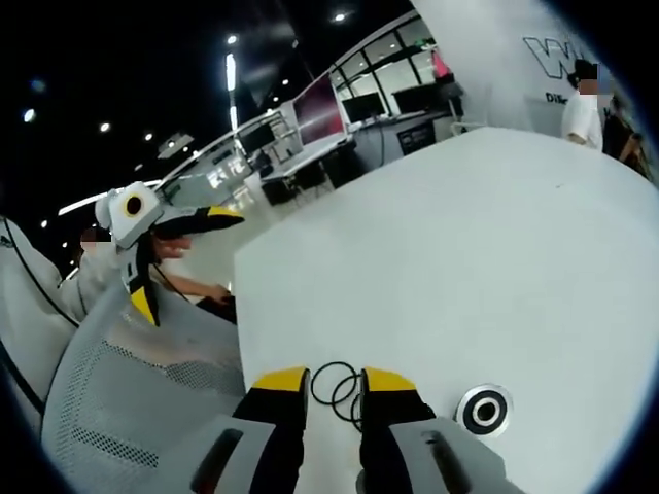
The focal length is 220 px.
How much is the distance from the metal wheel at pixel (484, 411) to the spot at (323, 419)? Roughly is fine.
Answer: 12 centimeters
Range to the metal wheel at pixel (484, 411)? Roughly is fine.
Answer: 9 centimeters
I want to know how far the spot at (339, 322) is from the camera. Roughly is fine.
Answer: 22 centimeters
What's the range from the camera to the spot at (451, 302)? Roughly is fine.
Answer: 18 centimeters
depth check: the spot at (488, 220) beyond the spot at (262, 130)?
Answer: no
Is the spot at (192, 135) less than 600 centimeters out from the lens?
Answer: yes
